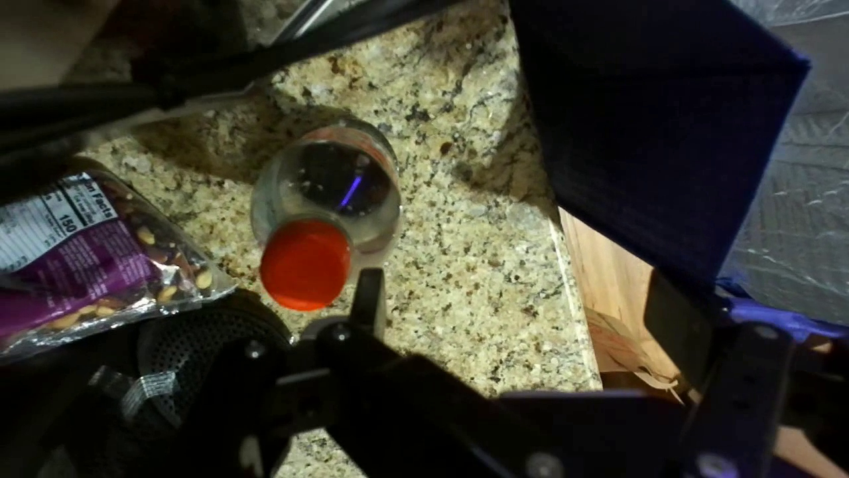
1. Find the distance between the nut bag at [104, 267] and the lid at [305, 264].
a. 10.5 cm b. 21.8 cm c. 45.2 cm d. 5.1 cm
b
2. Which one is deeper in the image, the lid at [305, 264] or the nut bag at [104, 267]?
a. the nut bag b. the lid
a
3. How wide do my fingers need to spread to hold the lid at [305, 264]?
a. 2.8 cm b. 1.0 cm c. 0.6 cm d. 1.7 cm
a
